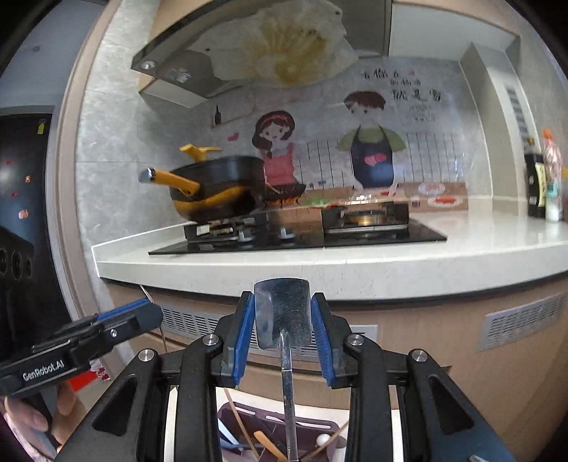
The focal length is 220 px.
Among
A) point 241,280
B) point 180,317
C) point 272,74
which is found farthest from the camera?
point 272,74

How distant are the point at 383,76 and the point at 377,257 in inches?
32.22

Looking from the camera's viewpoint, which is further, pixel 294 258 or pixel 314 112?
pixel 314 112

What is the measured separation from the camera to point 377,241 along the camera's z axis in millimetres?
320

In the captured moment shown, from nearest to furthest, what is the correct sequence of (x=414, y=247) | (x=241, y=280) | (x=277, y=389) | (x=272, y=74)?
1. (x=414, y=247)
2. (x=241, y=280)
3. (x=277, y=389)
4. (x=272, y=74)

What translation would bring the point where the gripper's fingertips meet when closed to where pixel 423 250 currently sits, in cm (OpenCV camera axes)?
(18.6, -2.5, 11.9)

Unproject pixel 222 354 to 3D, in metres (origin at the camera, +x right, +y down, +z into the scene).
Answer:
(-0.022, 0.041, 0.069)

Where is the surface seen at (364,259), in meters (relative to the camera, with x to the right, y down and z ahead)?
(0.099, 0.022, 0.252)

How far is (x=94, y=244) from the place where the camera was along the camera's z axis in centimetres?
52.3

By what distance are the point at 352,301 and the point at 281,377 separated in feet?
0.73

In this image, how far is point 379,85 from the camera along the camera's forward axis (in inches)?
25.11

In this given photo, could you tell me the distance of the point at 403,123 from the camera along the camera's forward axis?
649 millimetres

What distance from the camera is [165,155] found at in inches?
32.30

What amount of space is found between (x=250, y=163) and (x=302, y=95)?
459 millimetres

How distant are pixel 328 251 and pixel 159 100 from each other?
3.339 feet

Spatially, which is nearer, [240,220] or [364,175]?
[240,220]

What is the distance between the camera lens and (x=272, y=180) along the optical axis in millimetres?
876

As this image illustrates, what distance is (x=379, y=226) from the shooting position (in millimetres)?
446

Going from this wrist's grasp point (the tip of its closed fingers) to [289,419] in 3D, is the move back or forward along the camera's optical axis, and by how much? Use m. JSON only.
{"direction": "back", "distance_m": 0.038}

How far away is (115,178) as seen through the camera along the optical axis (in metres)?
0.60

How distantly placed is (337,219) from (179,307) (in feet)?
1.33

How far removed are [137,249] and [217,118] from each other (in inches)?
27.33

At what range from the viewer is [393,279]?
0.787 feet

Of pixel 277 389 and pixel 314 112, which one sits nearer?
pixel 277 389

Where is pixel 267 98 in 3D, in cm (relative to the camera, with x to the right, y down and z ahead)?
(-6.7, -61.8, 80.3)

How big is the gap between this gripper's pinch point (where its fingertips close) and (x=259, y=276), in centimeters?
17.7

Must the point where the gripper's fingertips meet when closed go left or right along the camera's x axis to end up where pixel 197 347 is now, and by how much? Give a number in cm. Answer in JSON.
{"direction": "left", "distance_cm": 3.2}
